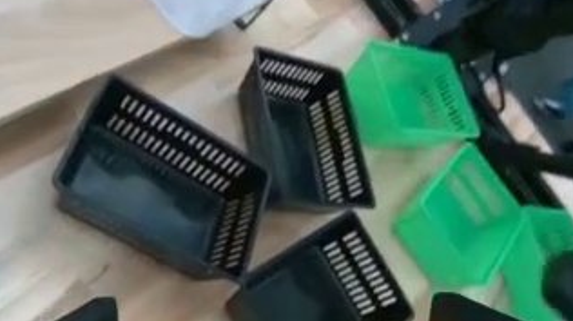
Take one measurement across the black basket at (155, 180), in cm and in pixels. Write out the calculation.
Physical size ~ 11.4 cm
Edges: (135, 248), (199, 126)
Size in the image = sqrt((199 - 135)**2 + (248 - 126)**2) = 138 px
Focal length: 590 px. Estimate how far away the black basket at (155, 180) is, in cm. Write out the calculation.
Depth = focal length * physical size / size in the image = 590 * 11.4 / 138 = 48.7 cm
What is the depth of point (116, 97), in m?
0.461
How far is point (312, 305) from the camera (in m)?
0.540
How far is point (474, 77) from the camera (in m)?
0.817
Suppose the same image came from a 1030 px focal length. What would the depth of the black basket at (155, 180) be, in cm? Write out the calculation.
Depth = focal length * physical size / size in the image = 1030 * 11.4 / 138 = 85.1 cm
